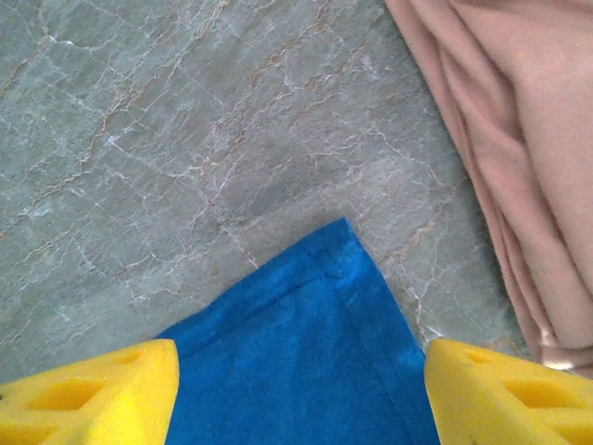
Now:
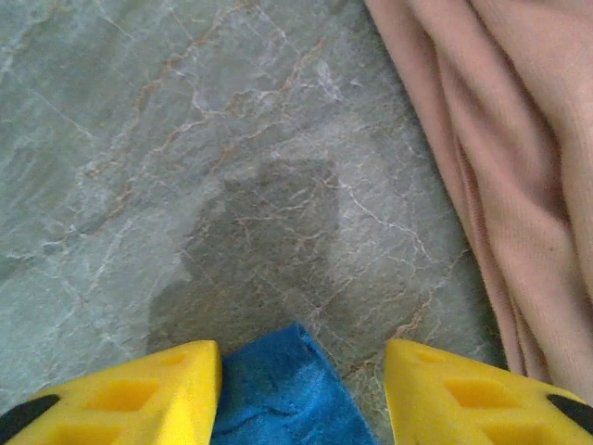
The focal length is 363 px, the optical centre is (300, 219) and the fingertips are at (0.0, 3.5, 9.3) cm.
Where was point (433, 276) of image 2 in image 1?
[442, 195]
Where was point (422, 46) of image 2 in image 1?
[429, 42]
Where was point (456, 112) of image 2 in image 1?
[451, 79]
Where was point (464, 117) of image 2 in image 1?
[456, 81]
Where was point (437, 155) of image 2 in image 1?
[442, 111]
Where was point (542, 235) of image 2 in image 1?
[507, 152]
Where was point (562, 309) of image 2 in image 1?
[530, 205]
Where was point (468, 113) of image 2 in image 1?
[458, 78]
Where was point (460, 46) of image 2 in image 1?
[451, 38]
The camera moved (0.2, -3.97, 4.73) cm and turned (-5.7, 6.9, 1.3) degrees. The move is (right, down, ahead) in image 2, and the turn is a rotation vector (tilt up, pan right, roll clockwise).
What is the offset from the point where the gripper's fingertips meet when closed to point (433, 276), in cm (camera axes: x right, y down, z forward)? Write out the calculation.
Match in image 1: (442, 195)
Lens distortion: small
Corrected for the turn = (442, 195) rotated by (5.7, -6.9, -1.3) degrees = (394, 157)
Shift in y = 157 - 276 = -119 px
Pixels from centre = 157 - 219 = -62 px
Depth = (focal length * move down - pixels from centre * move ahead) / shift = (363 * (-3.97) - (-62) * 4.73) / (-119) = (-1441.11 - (-293.26)) / (-119) = -1147.85 / (-119) = 9.6 cm
Right of the camera = (x - centre x) * depth / focal length = (433 - 300) * 9.6 / 363 = 3.5 cm
Down from the camera = (y - centre y) * depth / focal length = (276 - 219) * 9.6 / 363 = 1.5 cm
Offset = (right, down, depth) - fingertips = (3.5, 1.5, 9.6) - (0.0, 3.5, 9.3) = (3.5, -2.0, 0.3) cm
Would the fingertips close on that exact spot? maybe
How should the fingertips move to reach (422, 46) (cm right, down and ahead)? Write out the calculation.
Match in image 1: (429, 42)
Lens distortion: small
Corrected for the turn = (429, 42) rotated by (5.7, -6.9, -1.3) degrees = (383, 0)
Shift in y = 0 - 46 = -46 px
Pixels from centre = 0 - 219 = -219 px
Depth = (focal length * move down - pixels from centre * move ahead) / shift = (363 * (-3.97) - (-219) * 4.73) / (-46) = (-1441.11 - (-1035.87)) / (-46) = -405.24 / (-46) = 8.8 cm
Right of the camera = (x - centre x) * depth / focal length = (422 - 300) * 8.8 / 363 = 3.0 cm
Down from the camera = (y - centre y) * depth / focal length = (46 - 219) * 8.8 / 363 = -4.2 cm
Offset = (right, down, depth) - fingertips = (3.0, -4.2, 8.8) - (0.0, 3.5, 9.3) = (3.0, -7.7, -0.5) cm
Would the fingertips close on that exact spot? no
